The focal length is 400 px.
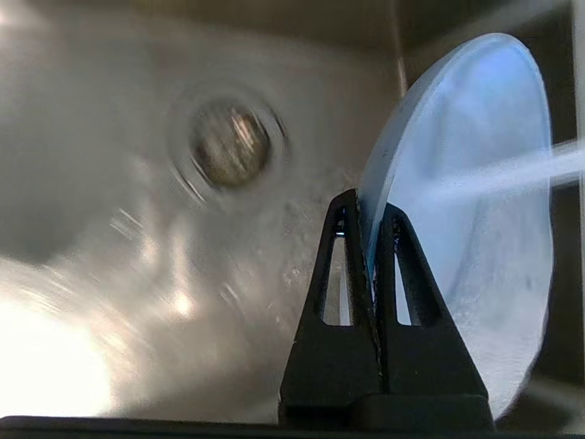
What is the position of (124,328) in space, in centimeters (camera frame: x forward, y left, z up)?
(33.6, 13.8, -9.0)

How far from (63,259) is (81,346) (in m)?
0.069

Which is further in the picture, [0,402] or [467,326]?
[0,402]

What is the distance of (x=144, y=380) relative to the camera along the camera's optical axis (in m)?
0.345

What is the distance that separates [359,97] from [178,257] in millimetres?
275

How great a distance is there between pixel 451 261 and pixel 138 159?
27.2cm

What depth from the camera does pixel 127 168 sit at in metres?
0.338

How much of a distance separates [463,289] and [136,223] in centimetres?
26.8

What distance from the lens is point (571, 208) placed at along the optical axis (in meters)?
0.344

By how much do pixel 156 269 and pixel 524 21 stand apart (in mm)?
403

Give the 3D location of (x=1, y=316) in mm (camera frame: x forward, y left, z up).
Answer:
(291, 202, -68)

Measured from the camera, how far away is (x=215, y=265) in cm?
38.1

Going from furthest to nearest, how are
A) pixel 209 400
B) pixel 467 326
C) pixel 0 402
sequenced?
1. pixel 209 400
2. pixel 0 402
3. pixel 467 326

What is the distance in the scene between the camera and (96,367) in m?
0.325

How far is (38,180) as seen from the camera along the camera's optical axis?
30.4 cm

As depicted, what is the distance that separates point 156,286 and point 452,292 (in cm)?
26.0

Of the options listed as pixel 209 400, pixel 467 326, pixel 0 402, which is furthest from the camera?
pixel 209 400

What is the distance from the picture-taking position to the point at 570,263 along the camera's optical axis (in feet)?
1.146

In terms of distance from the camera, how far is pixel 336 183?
1.499 ft

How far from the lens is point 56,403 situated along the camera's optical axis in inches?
12.18

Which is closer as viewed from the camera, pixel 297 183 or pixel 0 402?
pixel 0 402

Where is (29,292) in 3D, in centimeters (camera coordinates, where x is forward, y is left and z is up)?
(30.0, 18.9, -5.3)
